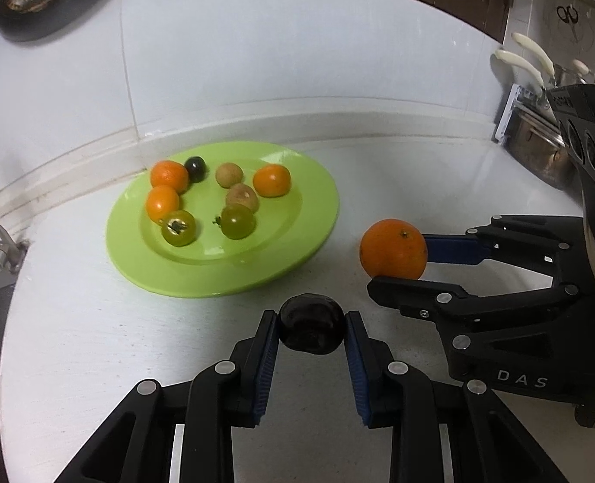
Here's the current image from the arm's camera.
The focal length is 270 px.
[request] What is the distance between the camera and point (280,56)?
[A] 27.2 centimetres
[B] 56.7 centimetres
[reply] A
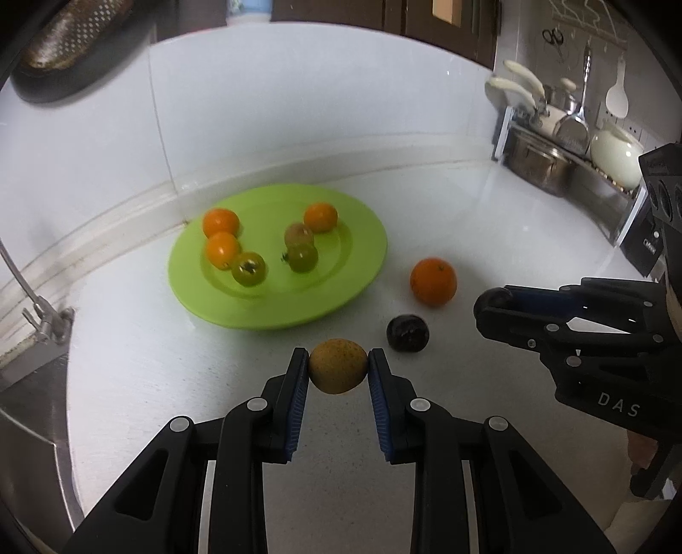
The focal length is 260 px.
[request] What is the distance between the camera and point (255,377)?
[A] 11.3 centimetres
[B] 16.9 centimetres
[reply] B
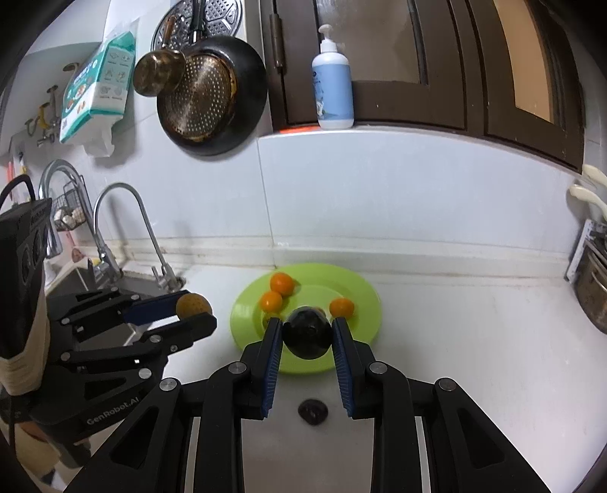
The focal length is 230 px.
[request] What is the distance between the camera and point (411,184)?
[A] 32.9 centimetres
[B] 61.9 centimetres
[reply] A
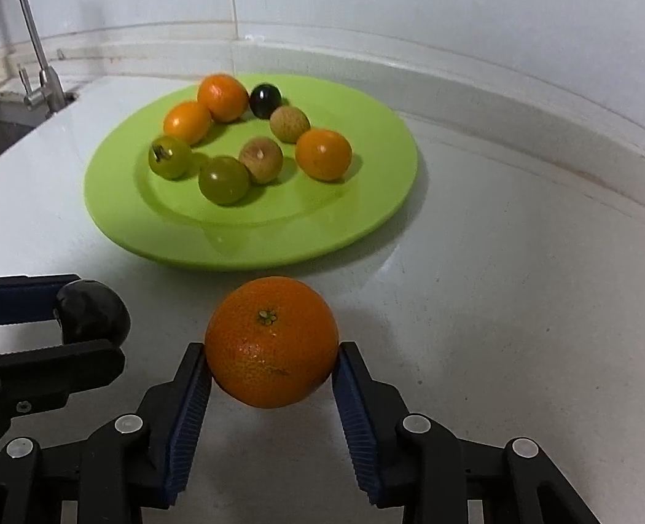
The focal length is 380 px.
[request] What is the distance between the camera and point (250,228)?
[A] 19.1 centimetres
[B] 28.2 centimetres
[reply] A
